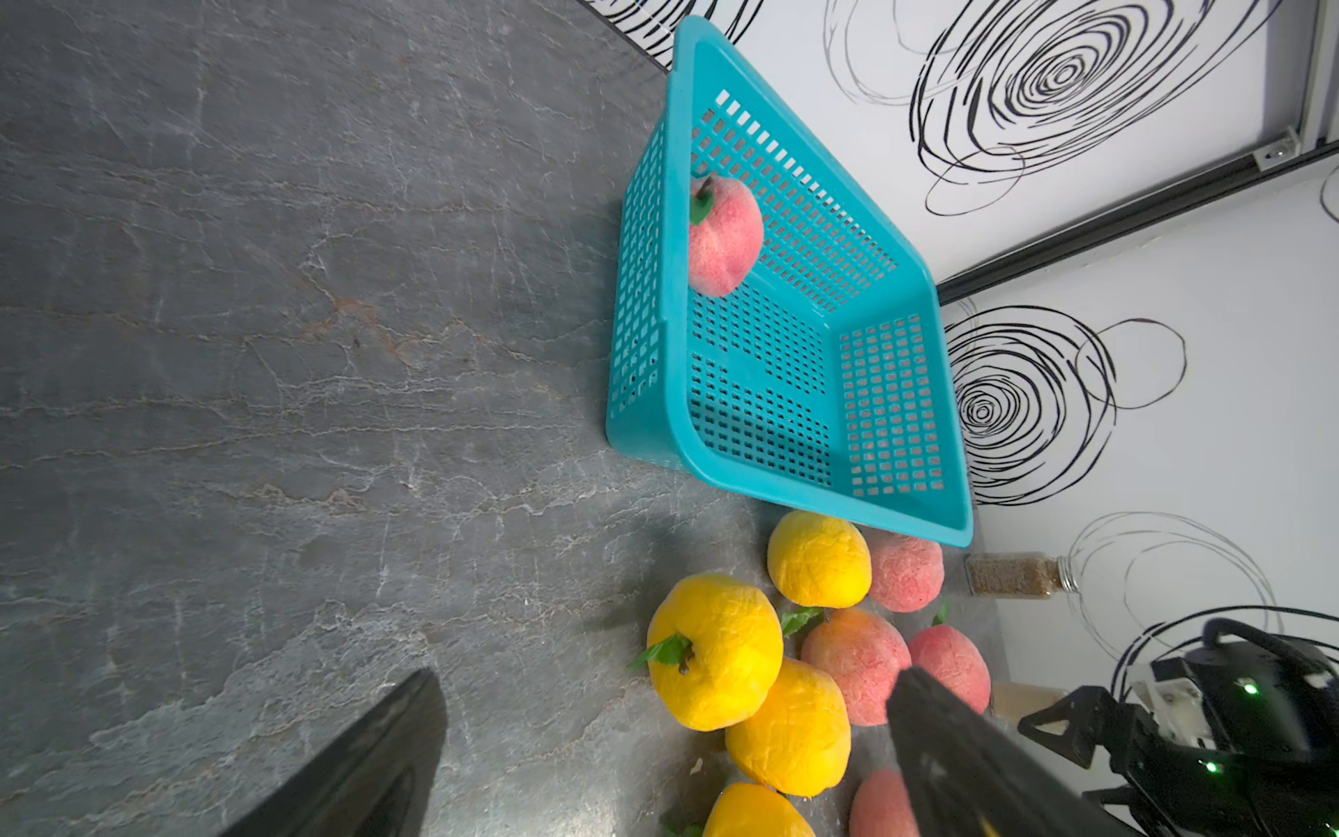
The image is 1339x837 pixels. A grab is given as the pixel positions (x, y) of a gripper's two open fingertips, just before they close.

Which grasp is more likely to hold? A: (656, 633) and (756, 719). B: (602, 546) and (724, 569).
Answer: A

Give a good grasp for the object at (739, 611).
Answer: [[719, 746], [723, 561]]

